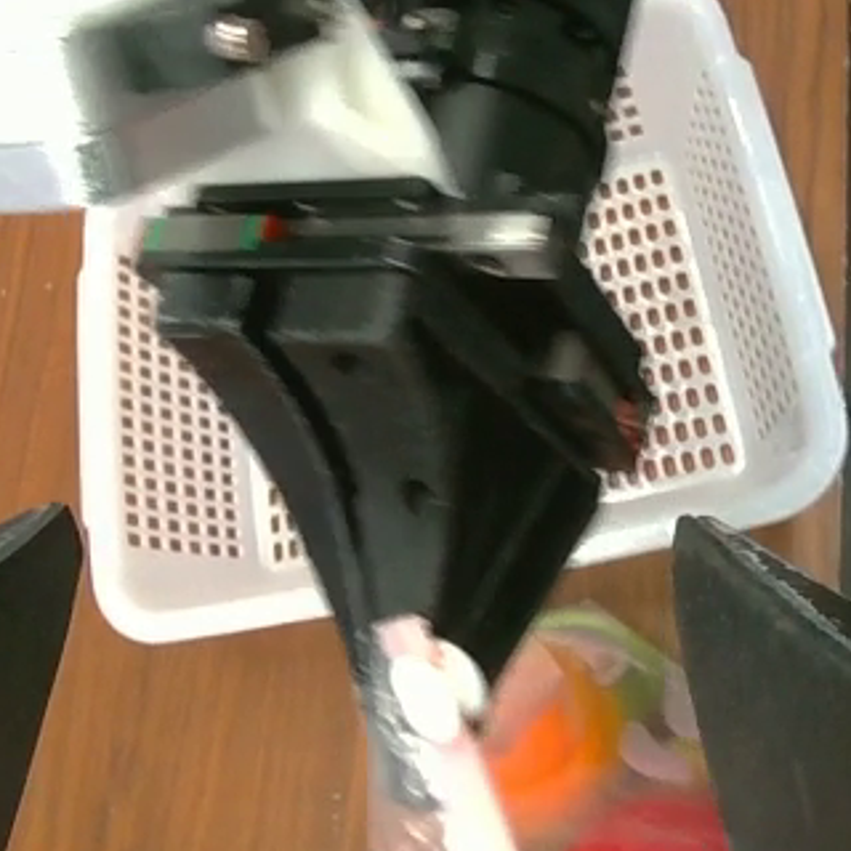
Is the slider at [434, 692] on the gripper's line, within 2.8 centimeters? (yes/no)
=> No.
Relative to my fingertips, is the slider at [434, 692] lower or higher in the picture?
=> Lower.
